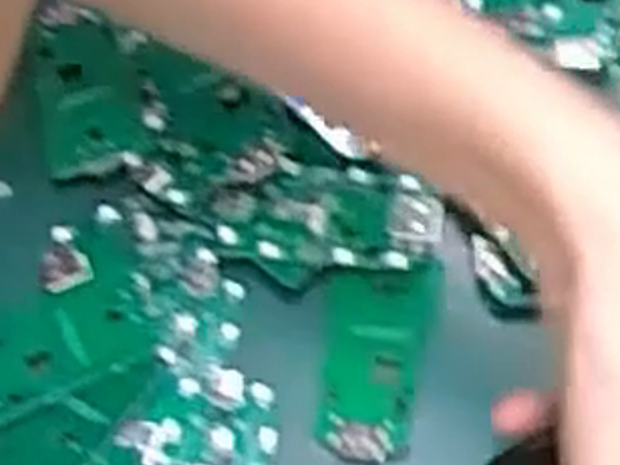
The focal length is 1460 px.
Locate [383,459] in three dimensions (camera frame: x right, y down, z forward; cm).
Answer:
(2.1, 6.5, 41.8)

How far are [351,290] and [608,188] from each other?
5.09 inches

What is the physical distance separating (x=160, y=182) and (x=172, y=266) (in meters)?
0.03

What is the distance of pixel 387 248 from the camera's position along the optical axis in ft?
1.40

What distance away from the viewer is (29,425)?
421mm

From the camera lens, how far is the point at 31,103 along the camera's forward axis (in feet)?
1.51

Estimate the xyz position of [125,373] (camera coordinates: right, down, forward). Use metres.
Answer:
(-0.054, 0.041, 0.423)

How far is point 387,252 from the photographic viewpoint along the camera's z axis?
42.6 centimetres

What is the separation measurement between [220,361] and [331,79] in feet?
0.42

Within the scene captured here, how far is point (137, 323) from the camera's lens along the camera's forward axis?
1.402 ft

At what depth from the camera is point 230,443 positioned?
0.42 m

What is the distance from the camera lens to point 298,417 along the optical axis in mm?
426

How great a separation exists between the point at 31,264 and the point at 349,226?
0.320ft

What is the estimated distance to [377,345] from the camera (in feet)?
1.40

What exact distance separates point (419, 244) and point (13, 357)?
0.407ft

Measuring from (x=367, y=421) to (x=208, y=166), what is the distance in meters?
0.09

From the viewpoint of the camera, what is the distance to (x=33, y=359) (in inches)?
16.86

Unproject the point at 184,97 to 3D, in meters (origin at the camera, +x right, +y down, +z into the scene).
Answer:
(-0.039, -0.041, 0.452)
